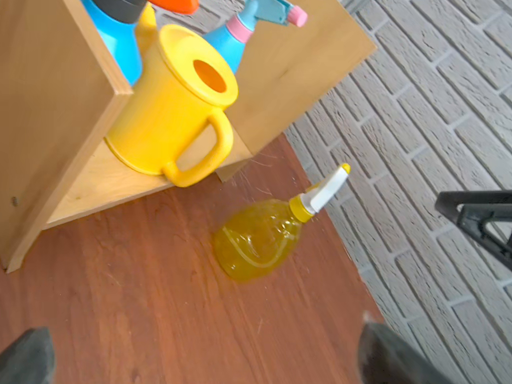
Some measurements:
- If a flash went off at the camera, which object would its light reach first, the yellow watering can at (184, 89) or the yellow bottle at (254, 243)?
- The yellow watering can
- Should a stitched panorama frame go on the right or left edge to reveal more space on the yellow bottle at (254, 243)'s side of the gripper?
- Right
